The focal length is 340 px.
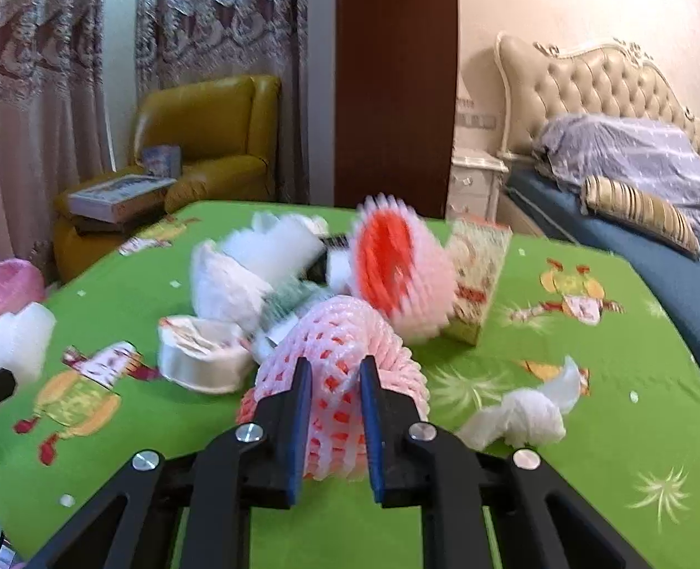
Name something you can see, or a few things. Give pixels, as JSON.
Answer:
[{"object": "pink foam net", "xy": [338, 363]}]

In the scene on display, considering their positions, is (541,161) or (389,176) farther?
(541,161)

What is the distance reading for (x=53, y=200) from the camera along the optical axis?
111.2 cm

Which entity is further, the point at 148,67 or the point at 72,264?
the point at 148,67

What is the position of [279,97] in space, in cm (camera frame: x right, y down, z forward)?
(-34.6, -93.5, 149.5)

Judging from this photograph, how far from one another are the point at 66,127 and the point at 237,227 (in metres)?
1.45

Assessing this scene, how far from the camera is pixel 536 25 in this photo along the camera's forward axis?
4.268ft

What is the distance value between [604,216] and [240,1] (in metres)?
2.00

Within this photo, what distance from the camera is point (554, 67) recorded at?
1358 millimetres

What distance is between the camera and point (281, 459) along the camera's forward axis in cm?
7.0

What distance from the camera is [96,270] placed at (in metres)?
0.39

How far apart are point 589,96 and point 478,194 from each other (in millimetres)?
999

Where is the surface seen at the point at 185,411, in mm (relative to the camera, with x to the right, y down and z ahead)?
(-118, 92, 213)

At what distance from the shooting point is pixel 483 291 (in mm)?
252

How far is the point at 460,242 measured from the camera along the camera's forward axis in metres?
0.28

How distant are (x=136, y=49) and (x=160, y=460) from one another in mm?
2246

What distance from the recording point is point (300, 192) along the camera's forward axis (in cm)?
181.5

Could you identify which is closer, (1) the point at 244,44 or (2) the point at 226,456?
(2) the point at 226,456
